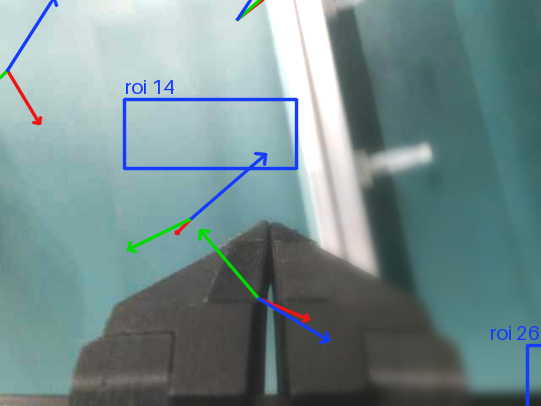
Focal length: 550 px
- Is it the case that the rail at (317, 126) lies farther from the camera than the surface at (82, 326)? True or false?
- False
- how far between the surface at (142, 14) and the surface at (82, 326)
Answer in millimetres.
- Around 244 millimeters
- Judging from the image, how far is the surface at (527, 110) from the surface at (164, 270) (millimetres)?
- Around 271 millimeters
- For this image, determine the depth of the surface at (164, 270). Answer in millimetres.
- Around 398 millimeters
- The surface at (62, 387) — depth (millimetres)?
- Around 402 millimeters
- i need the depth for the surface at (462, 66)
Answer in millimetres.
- Around 373 millimeters
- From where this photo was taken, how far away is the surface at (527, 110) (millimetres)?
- Around 360 millimeters
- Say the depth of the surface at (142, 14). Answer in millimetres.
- Around 431 millimeters
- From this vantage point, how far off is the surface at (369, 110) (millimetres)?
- Around 382 millimeters
